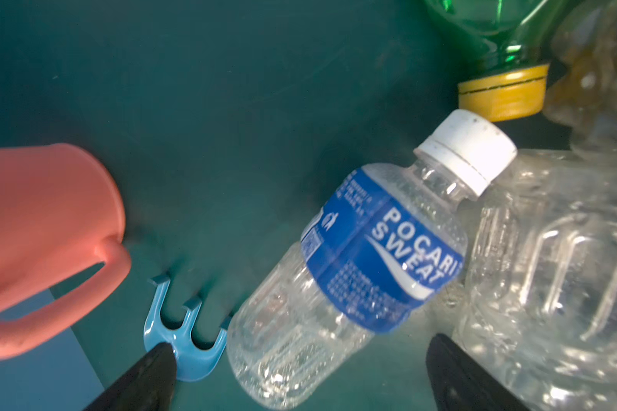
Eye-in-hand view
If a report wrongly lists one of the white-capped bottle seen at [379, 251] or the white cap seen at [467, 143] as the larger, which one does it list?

the white cap

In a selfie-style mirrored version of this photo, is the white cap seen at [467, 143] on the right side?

no

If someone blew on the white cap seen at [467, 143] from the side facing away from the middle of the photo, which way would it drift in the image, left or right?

left

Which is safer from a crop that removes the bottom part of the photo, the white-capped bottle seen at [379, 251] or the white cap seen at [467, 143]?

the white cap

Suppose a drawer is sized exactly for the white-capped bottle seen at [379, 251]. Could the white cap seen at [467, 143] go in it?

yes

